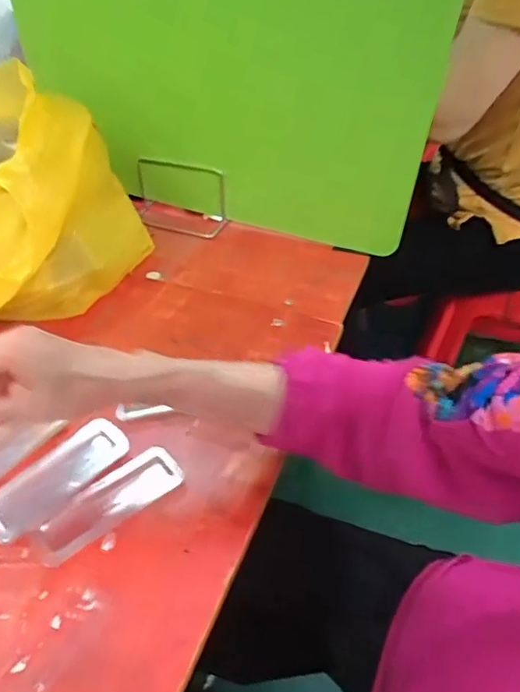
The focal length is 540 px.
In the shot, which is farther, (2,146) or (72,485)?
(2,146)

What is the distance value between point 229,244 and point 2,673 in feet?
1.91

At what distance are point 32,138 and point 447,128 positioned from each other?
0.66m

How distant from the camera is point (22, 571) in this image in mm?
410

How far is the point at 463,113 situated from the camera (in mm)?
876

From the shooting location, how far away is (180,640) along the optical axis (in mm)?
384

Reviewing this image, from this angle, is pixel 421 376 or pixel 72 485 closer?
pixel 421 376

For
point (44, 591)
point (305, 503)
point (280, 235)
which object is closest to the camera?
point (44, 591)

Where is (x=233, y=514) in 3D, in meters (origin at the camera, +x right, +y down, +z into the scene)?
(-0.026, 0.147, 0.467)

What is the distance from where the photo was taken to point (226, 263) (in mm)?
741

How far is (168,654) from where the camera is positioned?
1.240 ft

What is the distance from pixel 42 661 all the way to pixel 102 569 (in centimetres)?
7.6

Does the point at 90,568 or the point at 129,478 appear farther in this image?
the point at 129,478

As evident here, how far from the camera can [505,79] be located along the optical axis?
82.7 centimetres

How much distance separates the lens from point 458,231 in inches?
39.21

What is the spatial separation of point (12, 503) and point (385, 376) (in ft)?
1.09

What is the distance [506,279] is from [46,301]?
2.570 ft

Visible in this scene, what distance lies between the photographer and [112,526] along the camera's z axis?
1.461 feet

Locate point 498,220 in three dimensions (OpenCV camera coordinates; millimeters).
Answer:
(393, -210, 971)

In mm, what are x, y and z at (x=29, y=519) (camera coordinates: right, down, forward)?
(-199, 150, 437)

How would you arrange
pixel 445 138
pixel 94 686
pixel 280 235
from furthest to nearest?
pixel 445 138
pixel 280 235
pixel 94 686

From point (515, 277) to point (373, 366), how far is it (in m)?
0.67

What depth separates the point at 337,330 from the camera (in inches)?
25.41
